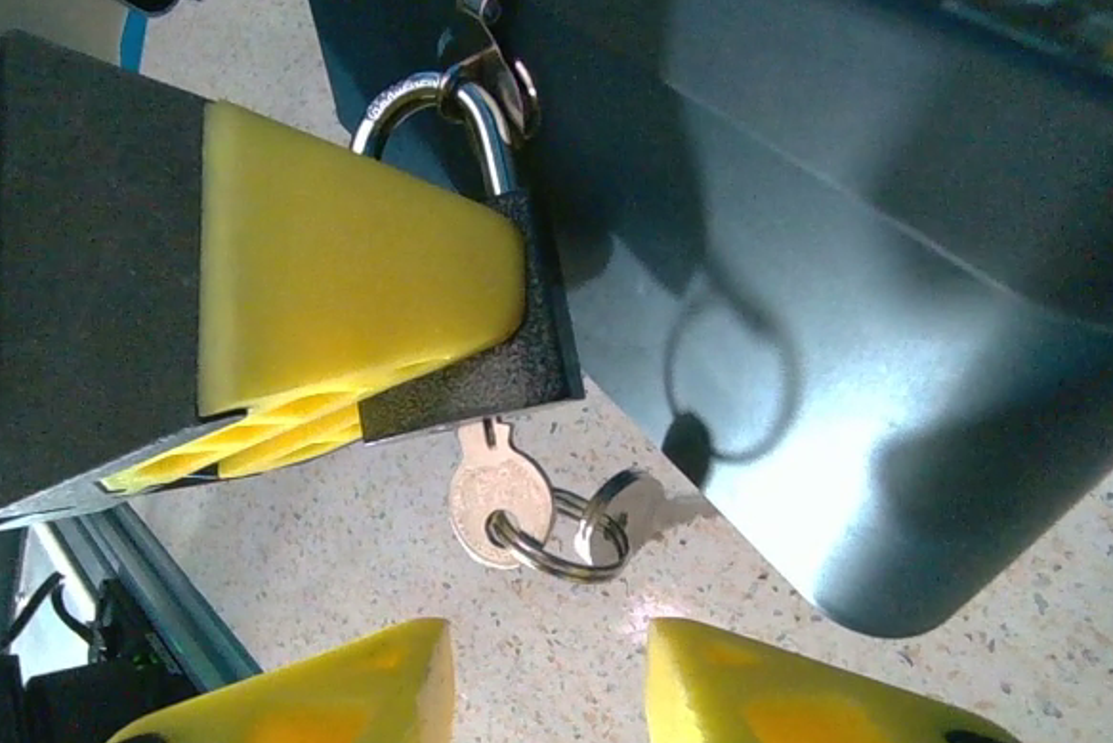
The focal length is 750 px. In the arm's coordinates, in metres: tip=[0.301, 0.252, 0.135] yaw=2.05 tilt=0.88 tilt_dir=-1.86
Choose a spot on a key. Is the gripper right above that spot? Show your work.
Key: at (493, 480)
Where the gripper would land: (873, 554)
Offset right in the picture ≈ -0.008 m
Offset up in the picture ≈ 0.022 m
Picture right, in the arm's axes = (cos(yaw), sin(yaw)) = (cos(2.05), sin(2.05)) = (-0.461, 0.887)
Picture up, in the arm's axes = (-sin(yaw), cos(yaw)) = (-0.887, -0.461)
Move = offset right × picture right + offset up × picture up = -0.008 × (-0.461, 0.887) + 0.022 × (-0.887, -0.461) = (-0.016, -0.017) m
Target = tip + move = (0.301, 0.252) + (-0.016, -0.017) = (0.285, 0.235) m
Length of the move = √((-0.016)² + (-0.017)²) = 0.023 m
Lined up (within 0.02 m)? 0.023 ≥ 0.02, so no
